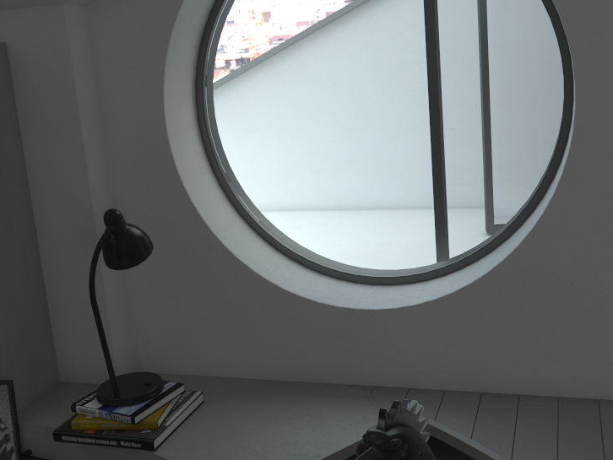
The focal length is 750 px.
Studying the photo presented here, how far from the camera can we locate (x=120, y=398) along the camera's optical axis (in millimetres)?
2580

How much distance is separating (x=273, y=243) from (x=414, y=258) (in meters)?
18.7

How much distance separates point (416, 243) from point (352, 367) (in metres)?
19.2

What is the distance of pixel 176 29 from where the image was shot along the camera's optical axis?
2745mm

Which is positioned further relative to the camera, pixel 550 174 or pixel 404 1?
pixel 404 1

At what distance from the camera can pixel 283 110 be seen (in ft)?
75.8

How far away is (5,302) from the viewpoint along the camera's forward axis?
110 inches

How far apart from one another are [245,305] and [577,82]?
1447 millimetres

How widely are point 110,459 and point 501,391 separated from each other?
4.54 feet

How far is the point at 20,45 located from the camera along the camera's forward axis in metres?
2.79

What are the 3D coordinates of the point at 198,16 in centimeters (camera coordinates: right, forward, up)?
(-42, 286, 82)

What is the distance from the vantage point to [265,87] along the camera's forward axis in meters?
23.0

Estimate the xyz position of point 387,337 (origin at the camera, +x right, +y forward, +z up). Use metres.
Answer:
(0.30, 2.74, -0.39)

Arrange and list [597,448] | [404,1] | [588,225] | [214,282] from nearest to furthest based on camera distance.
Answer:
[597,448], [588,225], [214,282], [404,1]

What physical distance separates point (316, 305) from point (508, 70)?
4722 cm

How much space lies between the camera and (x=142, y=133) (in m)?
2.87

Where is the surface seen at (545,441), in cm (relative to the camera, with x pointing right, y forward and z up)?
(74, 231, -65)

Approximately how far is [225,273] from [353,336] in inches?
21.7

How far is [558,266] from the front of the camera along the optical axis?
248cm

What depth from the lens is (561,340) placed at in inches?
100

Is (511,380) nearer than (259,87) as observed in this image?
Yes

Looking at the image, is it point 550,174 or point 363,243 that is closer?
point 550,174

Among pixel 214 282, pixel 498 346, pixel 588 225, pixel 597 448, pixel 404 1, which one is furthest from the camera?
pixel 404 1
